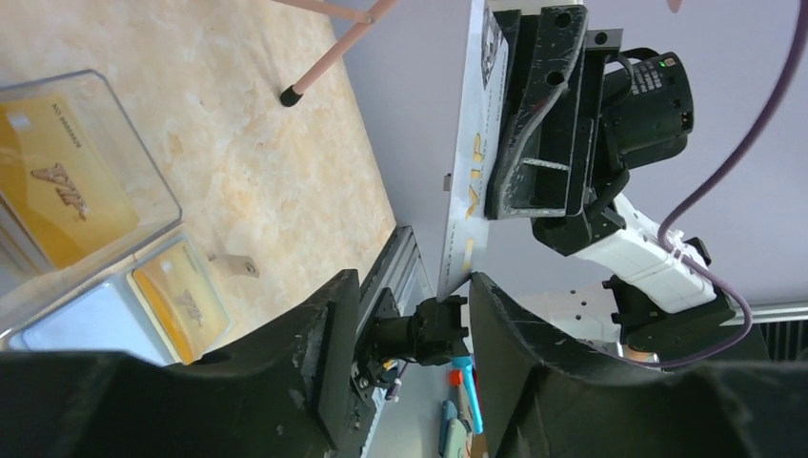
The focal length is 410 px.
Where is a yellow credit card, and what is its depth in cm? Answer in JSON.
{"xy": [172, 281], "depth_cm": 32.1}
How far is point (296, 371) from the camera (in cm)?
7.0
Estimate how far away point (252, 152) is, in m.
0.44
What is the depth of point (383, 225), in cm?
75.4
